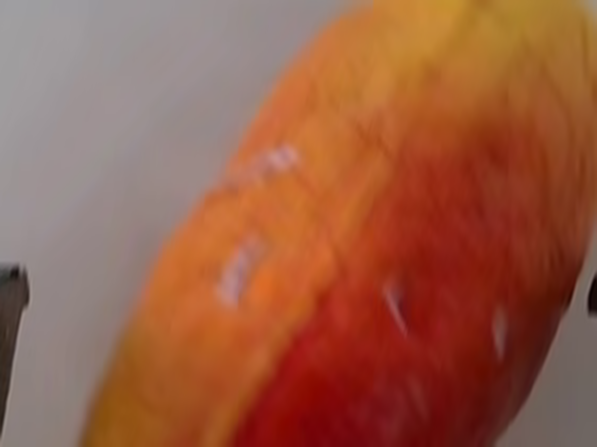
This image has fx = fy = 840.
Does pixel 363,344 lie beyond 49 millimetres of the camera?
yes
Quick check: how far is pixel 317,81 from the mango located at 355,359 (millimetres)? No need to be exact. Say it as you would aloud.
thirty-three millimetres
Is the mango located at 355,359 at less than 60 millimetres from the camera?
no
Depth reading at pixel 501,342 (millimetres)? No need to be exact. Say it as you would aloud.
eighty-eight millimetres
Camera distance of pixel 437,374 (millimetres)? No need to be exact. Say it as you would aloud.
eighty-two millimetres
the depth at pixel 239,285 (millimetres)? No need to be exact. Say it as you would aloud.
eighty-two millimetres
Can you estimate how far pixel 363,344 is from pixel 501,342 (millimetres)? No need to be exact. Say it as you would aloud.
seventeen millimetres
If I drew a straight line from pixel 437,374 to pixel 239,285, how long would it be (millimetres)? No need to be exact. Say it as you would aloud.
twenty-one millimetres
